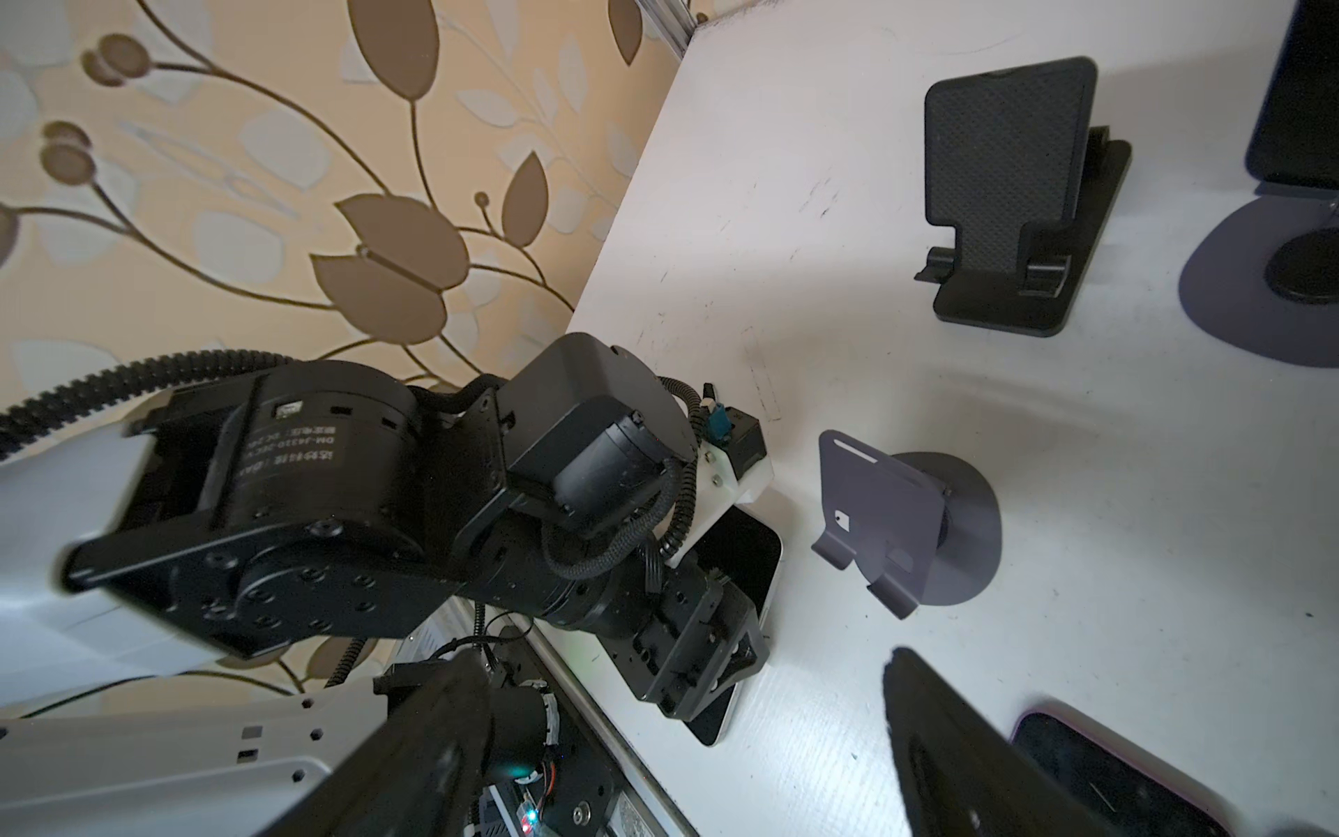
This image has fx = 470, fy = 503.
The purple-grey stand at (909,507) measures 9.7 cm across.
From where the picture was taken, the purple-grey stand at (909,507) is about 19.8 cm away.
